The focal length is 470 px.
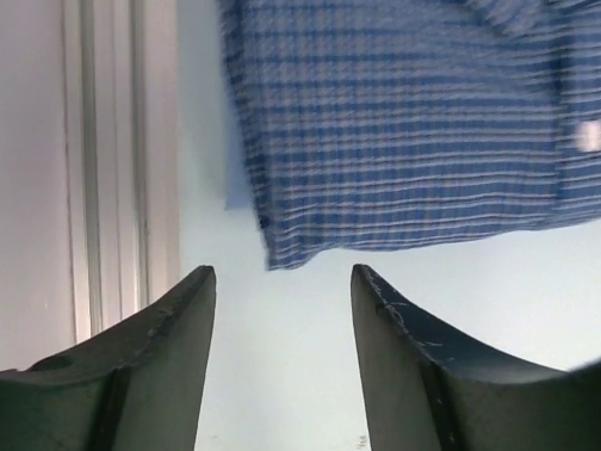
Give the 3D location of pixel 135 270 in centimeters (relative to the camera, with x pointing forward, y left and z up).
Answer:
(25.3, 9.1, -2.4)

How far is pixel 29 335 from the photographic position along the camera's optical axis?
8.76 inches

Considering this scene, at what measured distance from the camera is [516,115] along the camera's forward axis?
20.1cm

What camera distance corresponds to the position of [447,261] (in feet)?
0.867

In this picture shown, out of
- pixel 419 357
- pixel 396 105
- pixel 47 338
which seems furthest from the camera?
pixel 47 338

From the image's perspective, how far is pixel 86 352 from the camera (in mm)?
79

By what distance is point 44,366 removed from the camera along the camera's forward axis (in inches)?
2.84

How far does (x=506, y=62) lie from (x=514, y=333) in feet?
0.505

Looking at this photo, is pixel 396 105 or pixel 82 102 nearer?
pixel 396 105

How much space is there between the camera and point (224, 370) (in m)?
0.261

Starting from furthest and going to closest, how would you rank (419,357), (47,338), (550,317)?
1. (550,317)
2. (47,338)
3. (419,357)

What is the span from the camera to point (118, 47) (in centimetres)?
24.0

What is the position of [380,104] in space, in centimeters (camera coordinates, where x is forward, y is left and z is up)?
(19.4, -3.4, 5.1)

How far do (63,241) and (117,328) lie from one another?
17.0 centimetres

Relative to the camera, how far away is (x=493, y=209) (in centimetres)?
21.0

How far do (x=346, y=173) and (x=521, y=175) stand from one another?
0.080 m

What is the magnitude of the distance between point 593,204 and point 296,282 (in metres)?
0.149

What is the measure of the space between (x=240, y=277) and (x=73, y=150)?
0.110 m

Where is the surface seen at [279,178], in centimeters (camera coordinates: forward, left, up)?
(19.4, 0.9, 2.0)

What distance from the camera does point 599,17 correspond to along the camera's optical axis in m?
0.199

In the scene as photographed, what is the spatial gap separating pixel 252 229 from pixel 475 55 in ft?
0.451
